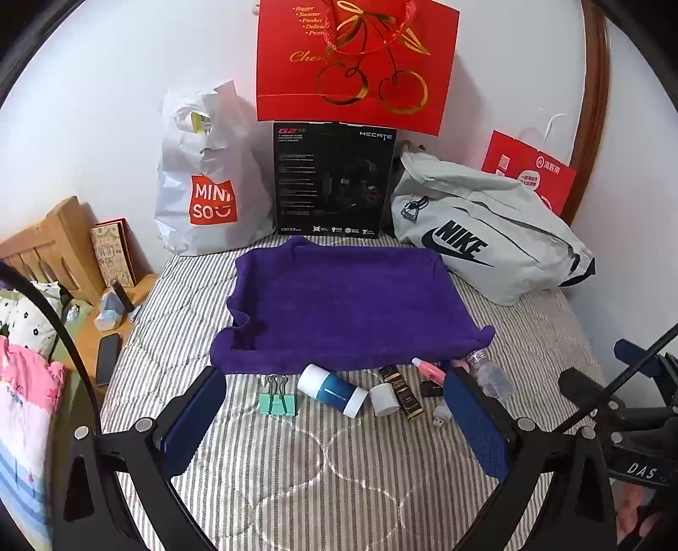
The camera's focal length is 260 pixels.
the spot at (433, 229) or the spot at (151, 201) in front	the spot at (433, 229)
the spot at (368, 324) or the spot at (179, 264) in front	the spot at (368, 324)
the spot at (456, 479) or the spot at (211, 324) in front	the spot at (456, 479)
